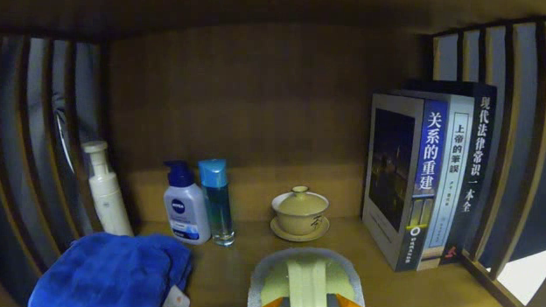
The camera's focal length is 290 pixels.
Depth of the wooden countertop near (434, 305) from the viewer?
[1] 14 inches
[2] 29 inches
[3] 10 inches
[4] 20 inches
Answer:
[3] 10 inches
Does the camera see the spot at pixel (72, 192) from a shorter distance than the spot at pixel (358, 136)?
[1] No
[2] Yes
Answer:
[2] Yes
Would the spot at pixel (99, 303) be more than 6 inches from the camera in this shot?
[1] Yes
[2] No
Answer:
[1] Yes
how far away is the spot at pixel (324, 234) from the camera in this shot
[1] 30 inches
[2] 86 inches
[3] 18 inches
[4] 51 inches
Answer:
[3] 18 inches
